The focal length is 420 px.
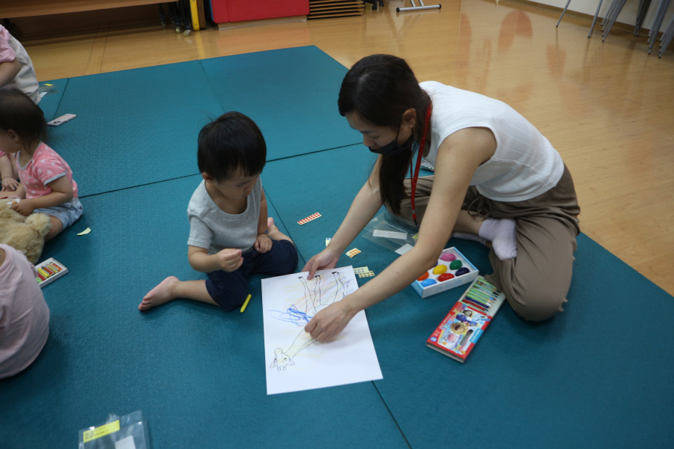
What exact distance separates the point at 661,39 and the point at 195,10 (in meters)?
4.32

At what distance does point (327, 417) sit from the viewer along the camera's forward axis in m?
1.04

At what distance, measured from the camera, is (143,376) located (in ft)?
3.82

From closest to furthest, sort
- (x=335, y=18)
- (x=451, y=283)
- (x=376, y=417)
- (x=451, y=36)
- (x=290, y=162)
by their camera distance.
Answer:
(x=376, y=417) → (x=451, y=283) → (x=290, y=162) → (x=451, y=36) → (x=335, y=18)

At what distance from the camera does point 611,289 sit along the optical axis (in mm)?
1346

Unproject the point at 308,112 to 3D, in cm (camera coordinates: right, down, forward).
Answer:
(-18, -70, 260)

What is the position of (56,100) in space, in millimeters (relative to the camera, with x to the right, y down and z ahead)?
(-1963, -867, 2910)

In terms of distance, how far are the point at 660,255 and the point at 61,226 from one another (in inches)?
89.1

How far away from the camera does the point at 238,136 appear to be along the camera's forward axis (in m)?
1.08

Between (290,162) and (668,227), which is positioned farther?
(290,162)

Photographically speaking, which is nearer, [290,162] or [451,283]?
[451,283]

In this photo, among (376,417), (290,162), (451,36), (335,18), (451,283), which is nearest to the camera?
(376,417)

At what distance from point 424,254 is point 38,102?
9.66ft

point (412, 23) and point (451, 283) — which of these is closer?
point (451, 283)

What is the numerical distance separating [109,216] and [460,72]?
2651 millimetres

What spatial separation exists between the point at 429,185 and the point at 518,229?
39 cm

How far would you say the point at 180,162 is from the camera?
2146mm

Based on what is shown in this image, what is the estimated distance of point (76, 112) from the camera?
275 centimetres

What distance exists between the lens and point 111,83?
319 cm

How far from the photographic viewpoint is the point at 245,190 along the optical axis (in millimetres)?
1177

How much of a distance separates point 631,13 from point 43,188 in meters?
4.89

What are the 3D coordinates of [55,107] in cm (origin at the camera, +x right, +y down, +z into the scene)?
(-190, -79, 280)

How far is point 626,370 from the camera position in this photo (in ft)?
3.65
